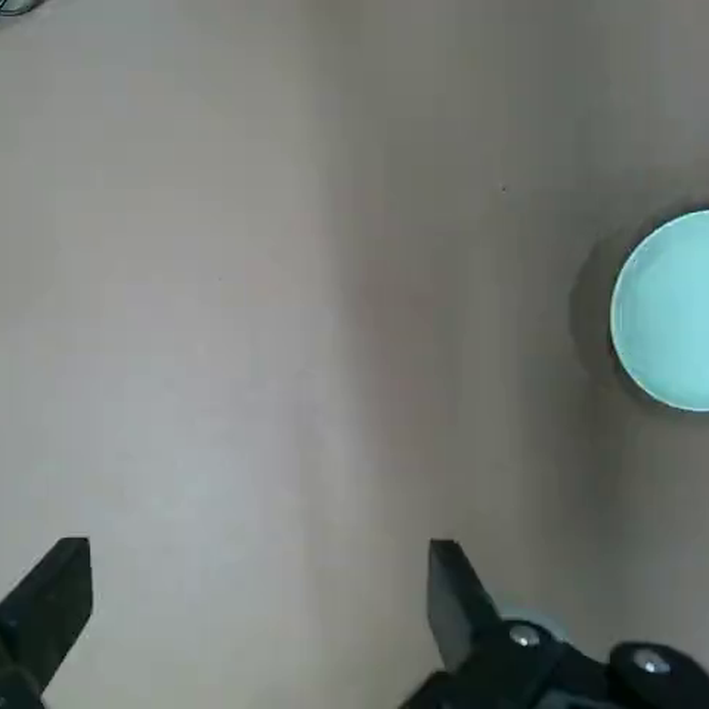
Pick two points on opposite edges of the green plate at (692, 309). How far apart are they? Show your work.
Real size ≈ 19.4 cm
Edge pixels: (686, 214), (686, 409)
Size in pixels = 409 - 214 = 195 px
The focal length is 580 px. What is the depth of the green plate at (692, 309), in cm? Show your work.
Distance from the camera = focal length * real size / size in pixels = 580 * 19.4 / 195 = 57.7 cm
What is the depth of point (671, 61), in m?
0.56
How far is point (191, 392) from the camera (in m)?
0.59
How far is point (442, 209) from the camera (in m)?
0.57
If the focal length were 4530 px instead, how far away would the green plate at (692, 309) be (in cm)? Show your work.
Distance from the camera = focal length * real size / size in pixels = 4530 * 19.4 / 195 = 450.7 cm
